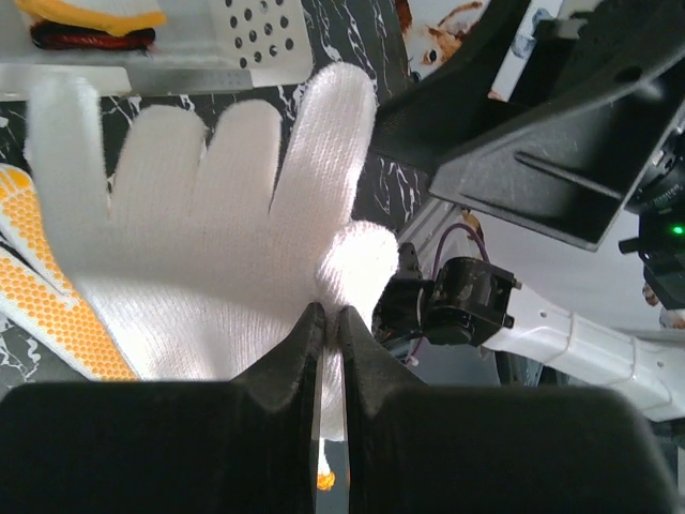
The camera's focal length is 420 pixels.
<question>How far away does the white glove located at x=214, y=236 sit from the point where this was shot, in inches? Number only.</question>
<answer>6.1</answer>
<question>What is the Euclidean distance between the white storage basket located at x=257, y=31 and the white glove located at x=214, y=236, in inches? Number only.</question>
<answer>8.7</answer>
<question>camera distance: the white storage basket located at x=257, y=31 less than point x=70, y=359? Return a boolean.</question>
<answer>False</answer>
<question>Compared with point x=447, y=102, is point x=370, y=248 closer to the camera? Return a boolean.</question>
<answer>True</answer>
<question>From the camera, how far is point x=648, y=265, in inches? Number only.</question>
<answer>10.3</answer>
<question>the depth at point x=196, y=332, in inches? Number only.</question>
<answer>6.5</answer>
